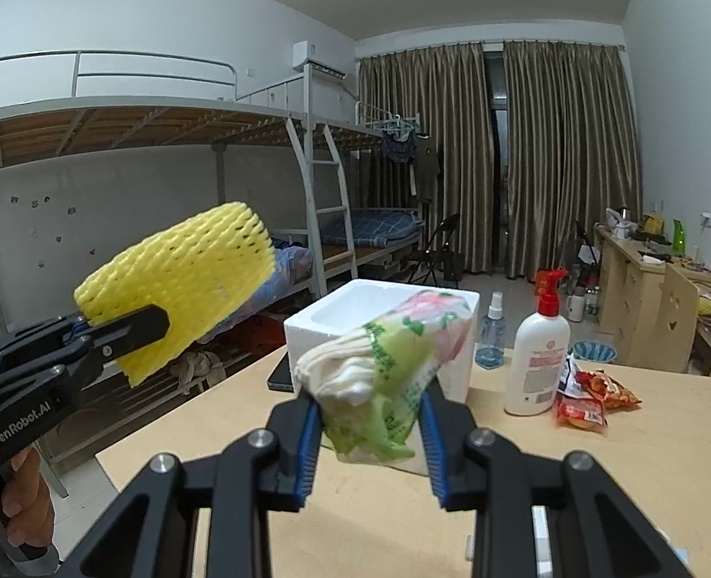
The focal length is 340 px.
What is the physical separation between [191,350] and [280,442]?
71.25 inches

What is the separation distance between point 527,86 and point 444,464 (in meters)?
3.850

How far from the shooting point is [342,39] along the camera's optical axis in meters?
3.384

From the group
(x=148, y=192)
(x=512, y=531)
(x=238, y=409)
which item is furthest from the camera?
(x=148, y=192)

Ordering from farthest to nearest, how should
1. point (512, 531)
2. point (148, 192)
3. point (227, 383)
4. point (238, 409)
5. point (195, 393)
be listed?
point (148, 192) → point (195, 393) → point (227, 383) → point (238, 409) → point (512, 531)

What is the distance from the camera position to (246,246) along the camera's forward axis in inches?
6.66

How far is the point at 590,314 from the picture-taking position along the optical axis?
224.1 centimetres

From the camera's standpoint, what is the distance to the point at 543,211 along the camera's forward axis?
2969mm

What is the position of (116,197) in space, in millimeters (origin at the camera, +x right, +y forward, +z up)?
(-1595, 1761, 604)

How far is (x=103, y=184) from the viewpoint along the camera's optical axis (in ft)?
5.435

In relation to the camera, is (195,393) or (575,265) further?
(575,265)

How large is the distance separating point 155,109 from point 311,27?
9.214ft

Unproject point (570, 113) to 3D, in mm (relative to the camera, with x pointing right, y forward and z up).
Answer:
(2178, 2574, 1815)

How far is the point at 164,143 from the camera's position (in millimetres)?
1905

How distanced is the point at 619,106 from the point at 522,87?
1.085 m

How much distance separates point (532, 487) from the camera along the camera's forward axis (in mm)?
59

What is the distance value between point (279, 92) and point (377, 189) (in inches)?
67.81

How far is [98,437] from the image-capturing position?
1117 mm

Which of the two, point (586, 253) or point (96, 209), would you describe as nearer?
point (96, 209)

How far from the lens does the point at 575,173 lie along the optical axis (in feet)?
8.960

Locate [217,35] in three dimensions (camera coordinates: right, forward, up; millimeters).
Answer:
(-1207, 2068, 2147)

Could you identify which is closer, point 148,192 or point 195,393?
point 195,393

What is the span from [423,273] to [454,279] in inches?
13.39
